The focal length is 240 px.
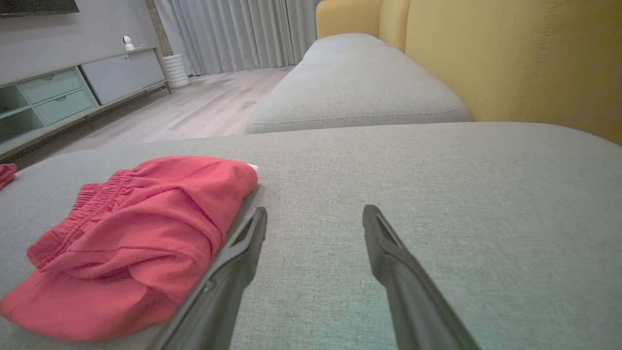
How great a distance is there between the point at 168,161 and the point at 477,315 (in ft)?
0.874

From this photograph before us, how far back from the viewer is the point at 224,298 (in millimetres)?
68

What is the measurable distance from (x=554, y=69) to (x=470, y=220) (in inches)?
17.31

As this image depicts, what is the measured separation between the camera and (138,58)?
7.378 feet

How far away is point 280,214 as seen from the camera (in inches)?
8.58

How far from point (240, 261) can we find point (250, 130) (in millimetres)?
571

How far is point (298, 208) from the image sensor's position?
0.222m

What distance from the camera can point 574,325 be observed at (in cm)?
12.7

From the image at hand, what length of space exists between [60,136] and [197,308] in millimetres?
2815

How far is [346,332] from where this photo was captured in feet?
0.458

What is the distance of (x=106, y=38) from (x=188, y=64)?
137.4cm

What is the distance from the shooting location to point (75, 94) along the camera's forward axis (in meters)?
1.717

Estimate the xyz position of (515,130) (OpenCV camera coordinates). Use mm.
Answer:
(287, -90, 328)

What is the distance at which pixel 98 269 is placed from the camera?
0.500ft

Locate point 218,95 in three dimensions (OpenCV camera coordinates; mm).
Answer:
(-925, -997, 2382)

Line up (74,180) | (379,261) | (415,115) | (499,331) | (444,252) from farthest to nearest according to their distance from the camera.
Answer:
(415,115), (74,180), (444,252), (499,331), (379,261)

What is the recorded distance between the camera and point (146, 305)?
0.146 metres

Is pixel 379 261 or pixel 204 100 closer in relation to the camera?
pixel 379 261

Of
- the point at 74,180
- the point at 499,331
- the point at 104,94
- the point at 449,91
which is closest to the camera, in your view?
the point at 499,331

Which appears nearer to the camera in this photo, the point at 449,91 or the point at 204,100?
the point at 449,91

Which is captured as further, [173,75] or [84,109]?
[173,75]

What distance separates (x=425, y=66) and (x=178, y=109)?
2.021 meters

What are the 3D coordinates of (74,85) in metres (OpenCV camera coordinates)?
(-1.769, -0.818, 1.703)
